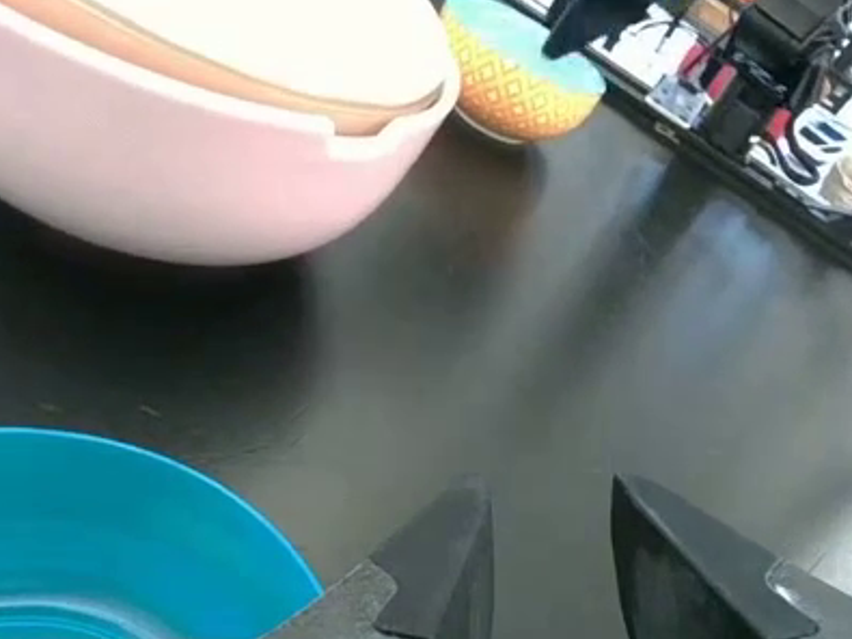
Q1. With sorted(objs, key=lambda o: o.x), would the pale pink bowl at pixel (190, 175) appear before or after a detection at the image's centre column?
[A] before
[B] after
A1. [A] before

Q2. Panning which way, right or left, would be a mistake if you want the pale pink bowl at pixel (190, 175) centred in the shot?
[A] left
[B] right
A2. [B] right

